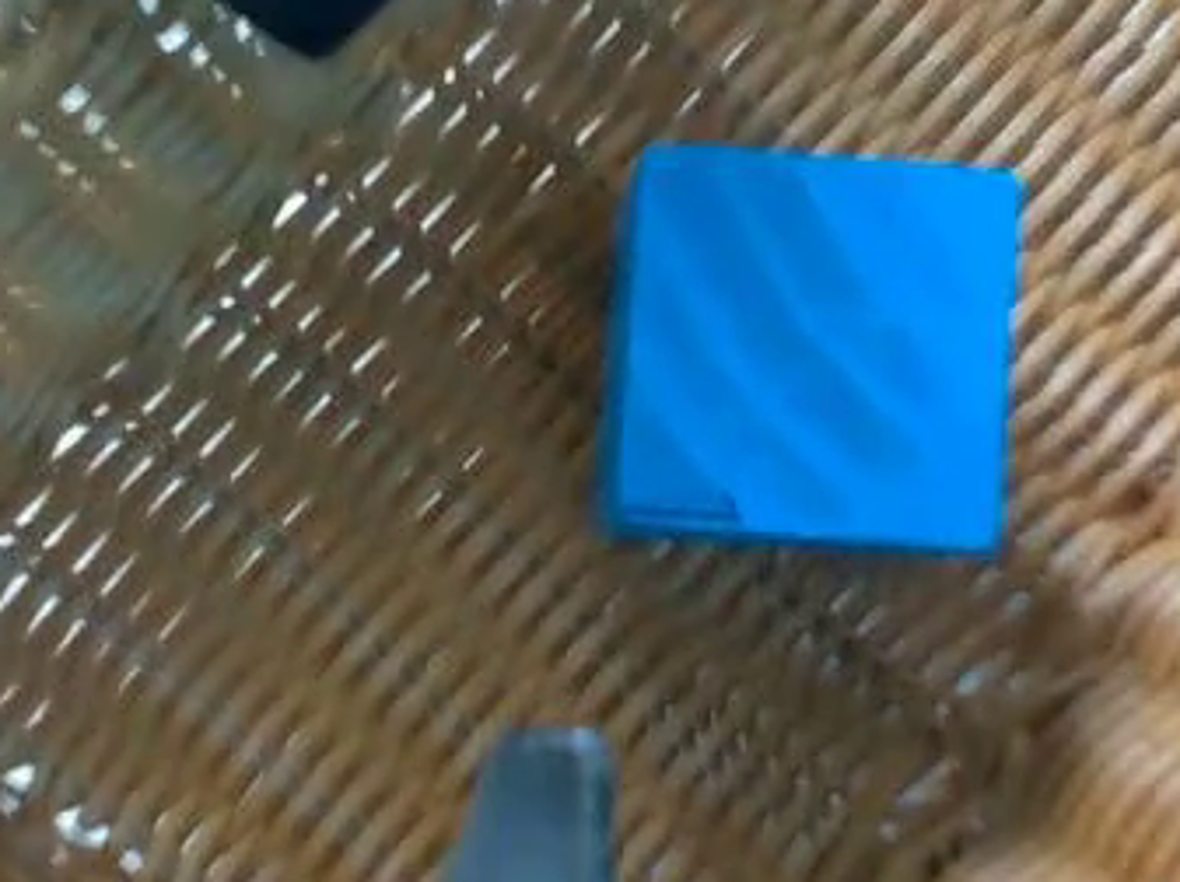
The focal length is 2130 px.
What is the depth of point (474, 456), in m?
0.374
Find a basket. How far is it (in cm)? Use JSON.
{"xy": [15, 652], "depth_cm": 36.2}
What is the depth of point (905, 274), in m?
0.304
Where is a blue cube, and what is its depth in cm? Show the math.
Position in the image: (810, 306)
Endpoints: (799, 545), (824, 157)
Span in pixels = √((824 − 799)² + (545 − 157)²) = 389 px
Real span ≈ 5.6 cm
Distance = focal length × real span ÷ span in pixels = 2130 × 5.6 ÷ 389 = 30.7 cm
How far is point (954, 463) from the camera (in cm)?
29.8
